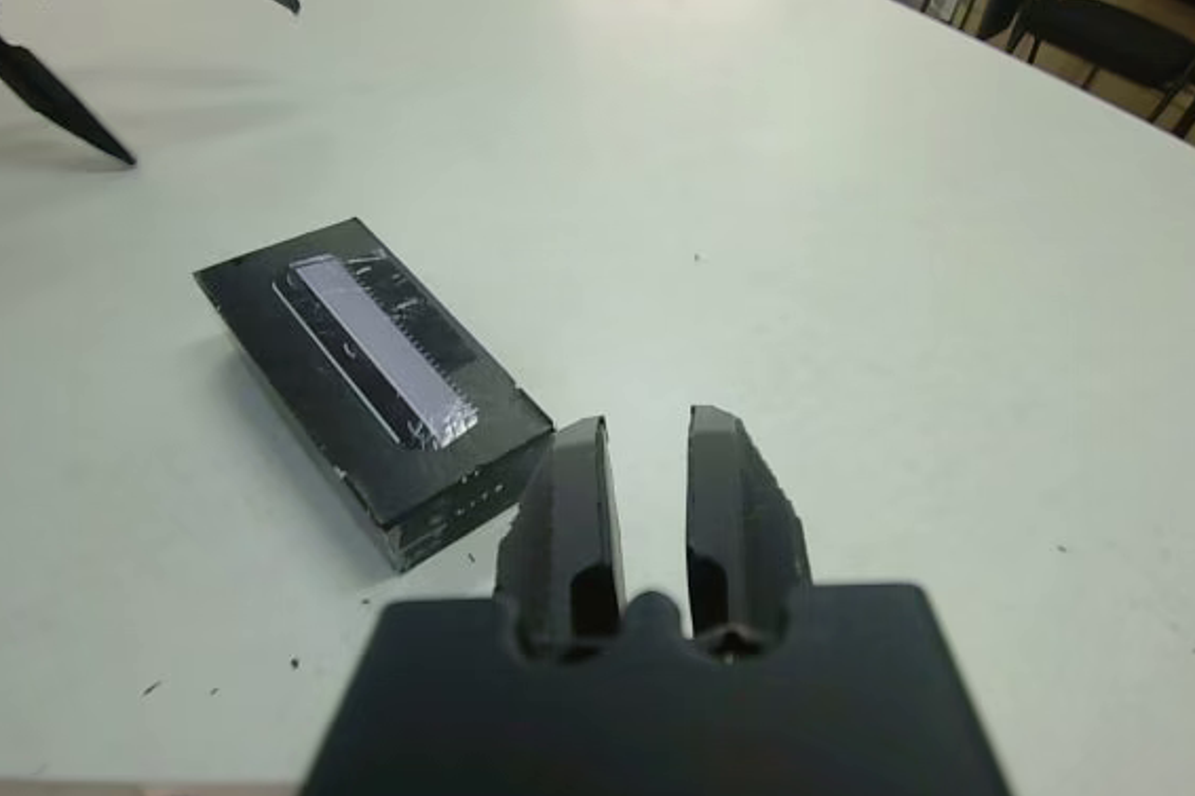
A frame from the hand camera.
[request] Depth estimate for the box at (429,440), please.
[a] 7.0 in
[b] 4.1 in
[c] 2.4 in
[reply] [a] 7.0 in
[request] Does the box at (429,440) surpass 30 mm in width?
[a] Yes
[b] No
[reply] [a] Yes
